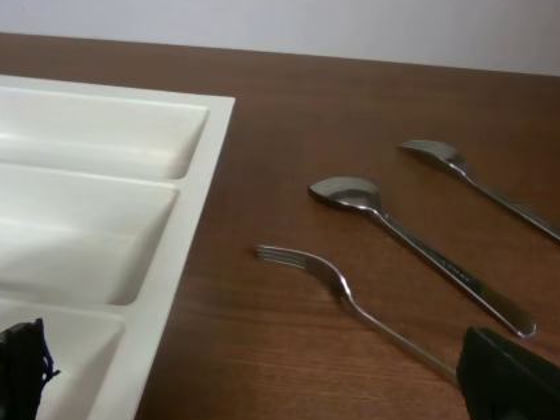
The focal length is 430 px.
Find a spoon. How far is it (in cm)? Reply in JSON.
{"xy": [350, 194], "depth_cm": 35.2}
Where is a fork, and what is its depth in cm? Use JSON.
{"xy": [438, 154], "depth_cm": 40.0}
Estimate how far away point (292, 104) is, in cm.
48.4
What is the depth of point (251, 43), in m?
0.586
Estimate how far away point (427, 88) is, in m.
0.529
